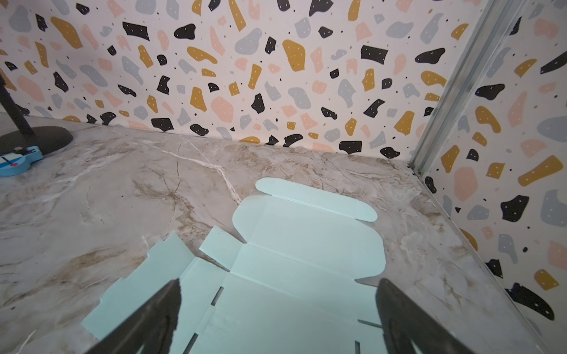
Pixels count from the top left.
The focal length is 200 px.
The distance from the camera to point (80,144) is 42 cm.
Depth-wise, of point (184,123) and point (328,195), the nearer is point (328,195).
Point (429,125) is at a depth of 45 cm.
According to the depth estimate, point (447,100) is 42 cm from the camera.
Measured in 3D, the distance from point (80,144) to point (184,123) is 21 cm.
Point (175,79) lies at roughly 47 cm from the camera.
